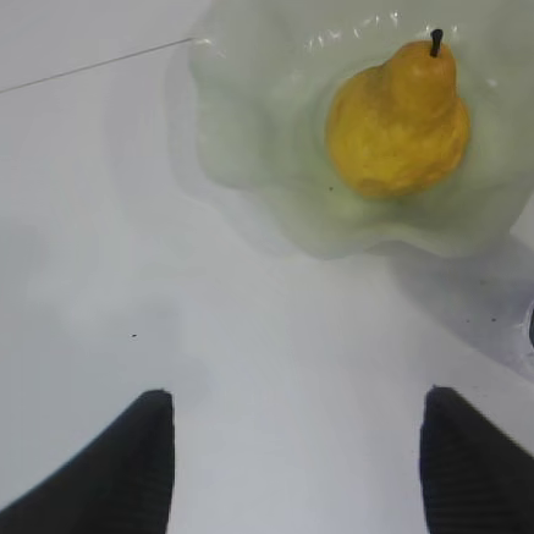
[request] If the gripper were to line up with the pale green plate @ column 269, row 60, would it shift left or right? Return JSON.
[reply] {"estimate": "left"}
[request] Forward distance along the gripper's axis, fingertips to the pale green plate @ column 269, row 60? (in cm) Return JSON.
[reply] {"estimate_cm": 28.4}
